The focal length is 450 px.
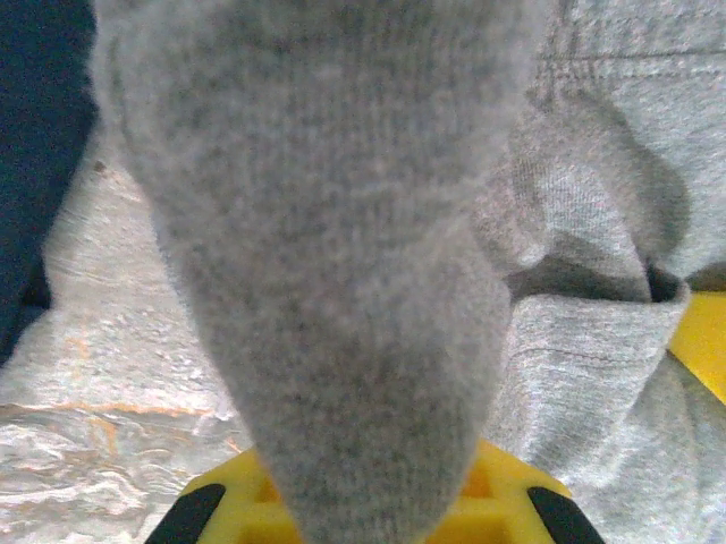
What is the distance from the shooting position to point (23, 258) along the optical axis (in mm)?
192

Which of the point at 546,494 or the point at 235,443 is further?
the point at 235,443

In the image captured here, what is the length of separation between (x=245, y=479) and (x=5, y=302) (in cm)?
18.8

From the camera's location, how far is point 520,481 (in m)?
0.063

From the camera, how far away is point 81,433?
21.3 centimetres

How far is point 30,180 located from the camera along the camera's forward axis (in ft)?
0.614

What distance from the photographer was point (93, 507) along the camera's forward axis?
0.709ft

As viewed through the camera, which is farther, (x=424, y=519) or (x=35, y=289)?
(x=35, y=289)

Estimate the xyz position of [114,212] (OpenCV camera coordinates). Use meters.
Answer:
(-0.122, -0.029, 0.212)

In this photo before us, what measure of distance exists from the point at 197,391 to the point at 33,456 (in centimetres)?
7.9

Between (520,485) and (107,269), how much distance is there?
8.38 inches

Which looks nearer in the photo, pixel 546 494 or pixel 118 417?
pixel 546 494

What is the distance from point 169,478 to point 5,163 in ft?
0.537

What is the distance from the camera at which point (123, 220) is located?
0.214 m

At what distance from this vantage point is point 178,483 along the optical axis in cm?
22.5

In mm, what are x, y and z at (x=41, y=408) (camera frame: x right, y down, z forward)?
(-155, 65, 209)

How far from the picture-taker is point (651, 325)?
5.10 inches
